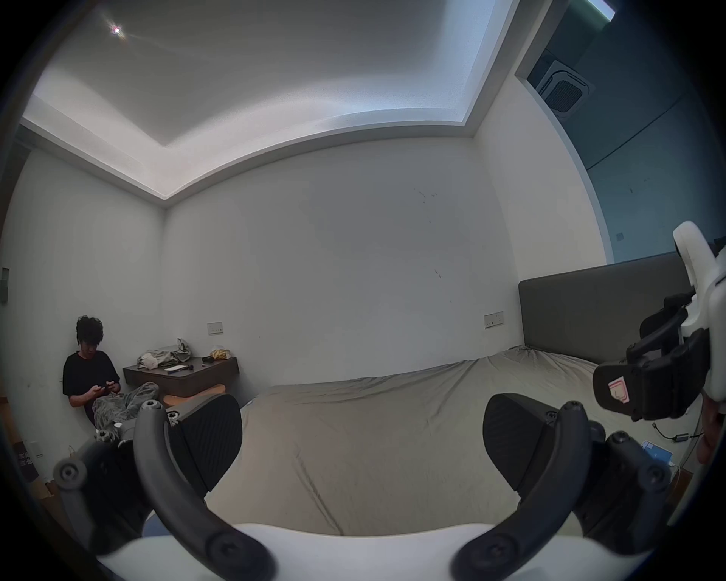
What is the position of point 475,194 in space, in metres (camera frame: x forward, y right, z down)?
(1.459, 0.898, -0.778)

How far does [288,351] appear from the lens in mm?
1464

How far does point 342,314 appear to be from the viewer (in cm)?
145.8

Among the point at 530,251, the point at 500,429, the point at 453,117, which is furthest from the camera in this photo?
the point at 453,117

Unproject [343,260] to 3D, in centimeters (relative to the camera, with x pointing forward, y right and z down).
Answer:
(147.8, -13.8, -21.3)

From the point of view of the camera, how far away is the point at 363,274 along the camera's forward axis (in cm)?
146.6

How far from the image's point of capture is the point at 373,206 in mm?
1491

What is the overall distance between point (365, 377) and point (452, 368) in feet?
1.970

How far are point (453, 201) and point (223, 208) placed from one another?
76.68 inches

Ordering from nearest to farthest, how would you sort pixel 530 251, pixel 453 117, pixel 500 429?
pixel 500 429 → pixel 530 251 → pixel 453 117

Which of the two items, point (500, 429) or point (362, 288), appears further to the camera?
point (362, 288)

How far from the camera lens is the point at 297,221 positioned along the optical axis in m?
1.514

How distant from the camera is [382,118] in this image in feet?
4.717

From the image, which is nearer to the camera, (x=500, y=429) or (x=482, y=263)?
(x=500, y=429)

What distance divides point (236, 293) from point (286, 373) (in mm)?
736

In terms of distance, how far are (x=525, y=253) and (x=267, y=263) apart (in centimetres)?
192.4

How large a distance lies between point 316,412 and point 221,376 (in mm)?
820

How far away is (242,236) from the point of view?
1535 millimetres

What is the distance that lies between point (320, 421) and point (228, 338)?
3.632 feet

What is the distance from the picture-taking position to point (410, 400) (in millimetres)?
984

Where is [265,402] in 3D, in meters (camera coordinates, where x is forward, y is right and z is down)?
(1.129, -0.605, 0.690)

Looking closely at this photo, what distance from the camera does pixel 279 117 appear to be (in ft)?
4.558
